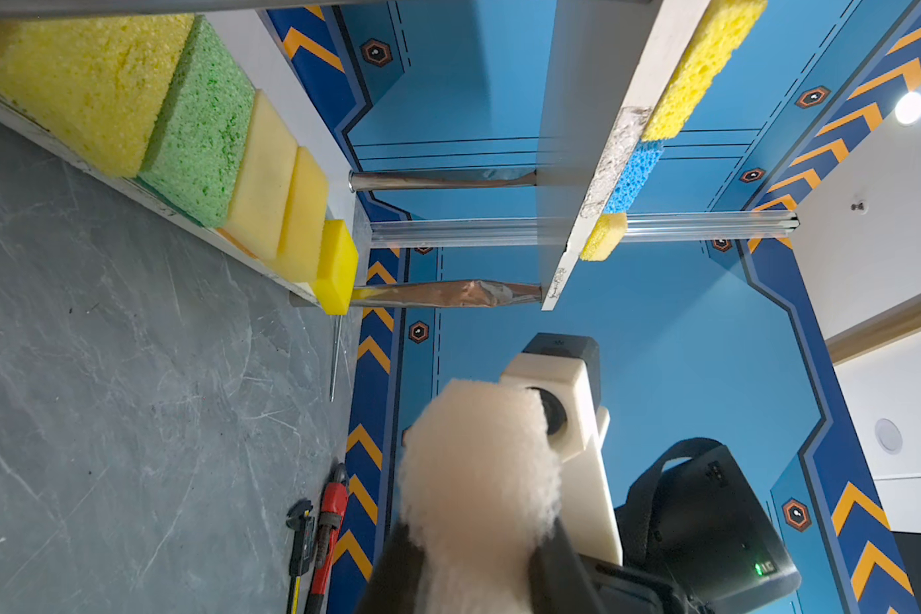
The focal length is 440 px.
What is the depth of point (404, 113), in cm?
74.6
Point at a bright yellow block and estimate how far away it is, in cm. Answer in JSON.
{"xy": [341, 259], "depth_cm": 52.4}
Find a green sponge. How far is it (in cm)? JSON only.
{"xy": [190, 165], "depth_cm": 28.3}
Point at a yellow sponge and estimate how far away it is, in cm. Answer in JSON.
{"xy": [85, 72], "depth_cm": 21.4}
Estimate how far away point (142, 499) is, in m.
0.34
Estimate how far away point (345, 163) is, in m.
0.63
